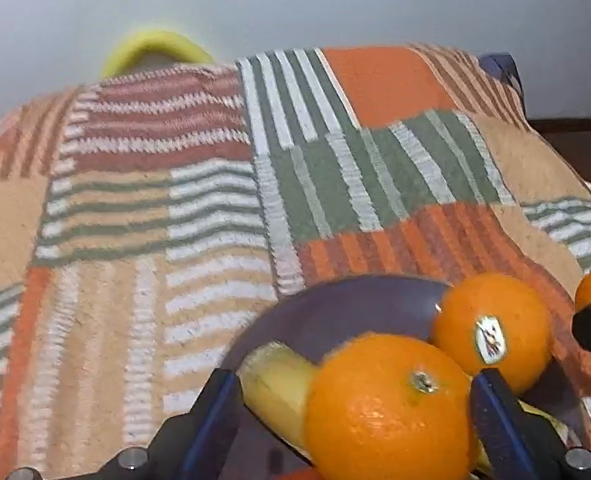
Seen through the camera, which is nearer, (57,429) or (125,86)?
(57,429)

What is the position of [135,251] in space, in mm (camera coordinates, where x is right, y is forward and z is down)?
(-122, 301, 7)

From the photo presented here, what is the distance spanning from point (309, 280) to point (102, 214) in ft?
0.602

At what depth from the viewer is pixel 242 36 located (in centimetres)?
112.4

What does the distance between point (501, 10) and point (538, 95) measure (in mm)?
463

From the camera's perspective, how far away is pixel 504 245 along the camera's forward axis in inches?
11.29

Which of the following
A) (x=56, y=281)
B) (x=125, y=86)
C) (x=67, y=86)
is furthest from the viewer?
(x=67, y=86)

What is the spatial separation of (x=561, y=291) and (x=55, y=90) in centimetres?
132.4

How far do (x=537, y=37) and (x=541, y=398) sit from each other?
1.624 m

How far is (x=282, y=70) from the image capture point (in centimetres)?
48.3

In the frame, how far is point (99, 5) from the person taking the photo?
94.4 centimetres

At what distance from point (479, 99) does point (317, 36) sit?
88.9 centimetres

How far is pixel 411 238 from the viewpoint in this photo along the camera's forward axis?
295mm

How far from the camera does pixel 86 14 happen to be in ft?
3.110

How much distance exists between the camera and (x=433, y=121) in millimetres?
374

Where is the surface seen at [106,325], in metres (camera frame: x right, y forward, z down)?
(-0.126, 0.250, 0.053)

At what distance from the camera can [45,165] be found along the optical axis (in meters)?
0.354

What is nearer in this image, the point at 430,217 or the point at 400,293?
the point at 400,293

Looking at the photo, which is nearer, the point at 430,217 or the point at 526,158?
the point at 430,217

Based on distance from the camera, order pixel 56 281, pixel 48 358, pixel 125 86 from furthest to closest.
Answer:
pixel 125 86 → pixel 56 281 → pixel 48 358

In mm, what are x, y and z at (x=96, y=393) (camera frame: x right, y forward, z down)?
(-118, 211, 85)

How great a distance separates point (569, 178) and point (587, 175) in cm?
134.6

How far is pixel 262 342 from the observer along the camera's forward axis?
0.215 m
